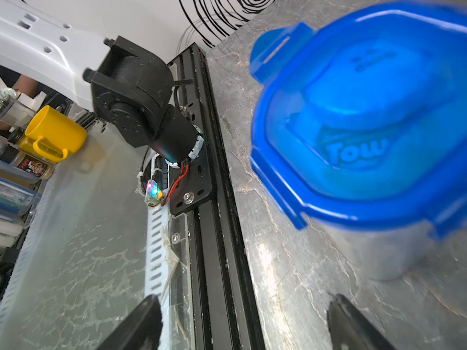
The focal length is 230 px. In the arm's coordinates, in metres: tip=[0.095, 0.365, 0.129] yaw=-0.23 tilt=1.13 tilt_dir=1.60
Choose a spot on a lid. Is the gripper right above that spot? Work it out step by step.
Lid: at (395, 126)
Where the gripper would land: (318, 324)
Gap right in the picture ≈ 0.066 m
Gap up in the picture ≈ 0.041 m
Picture right, in the arm's axes = (cos(yaw), sin(yaw)) = (cos(-0.23), sin(-0.23)) = (0.974, -0.228)
Picture up, in the arm's axes = (-sin(yaw), cos(yaw)) = (0.228, 0.974)
Move = gap right × picture right + gap up × picture up = 0.066 × (0.974, -0.228) + 0.041 × (0.228, 0.974) = (0.074, 0.025) m
Goal = tip + move = (0.095, 0.365) + (0.074, 0.025) = (0.169, 0.390) m
Distance to move = √(0.074² + 0.025²) = 0.078 m
Lined up (within 0.02 m)? 0.078 ≥ 0.02, so no
